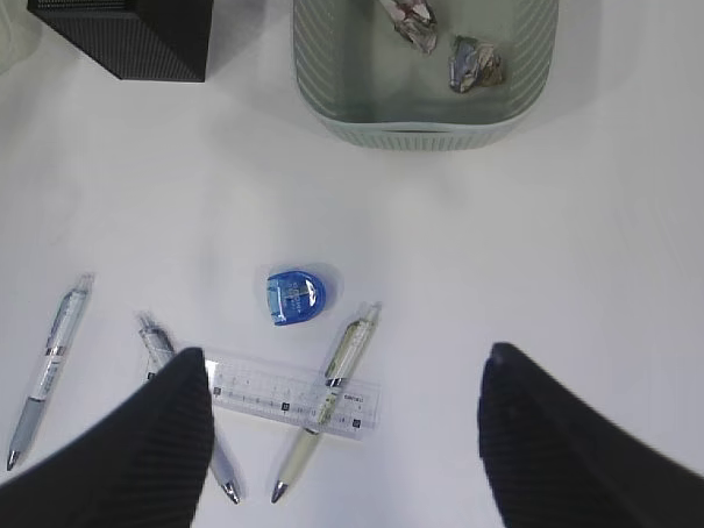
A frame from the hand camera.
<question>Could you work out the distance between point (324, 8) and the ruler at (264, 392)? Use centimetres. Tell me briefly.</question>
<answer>The distance from point (324, 8) to the ruler at (264, 392) is 27.8 cm.</answer>
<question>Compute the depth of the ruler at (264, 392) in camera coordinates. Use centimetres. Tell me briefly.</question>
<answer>From where the picture was taken, the ruler at (264, 392) is about 41.1 cm away.</answer>
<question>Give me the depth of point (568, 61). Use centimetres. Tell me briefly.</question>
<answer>From the lens, point (568, 61) is about 40.4 cm away.</answer>
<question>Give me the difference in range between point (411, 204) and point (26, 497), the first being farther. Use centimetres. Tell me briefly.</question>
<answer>Behind point (26, 497), at a greater camera distance, sits point (411, 204), by 34.0 cm.</answer>
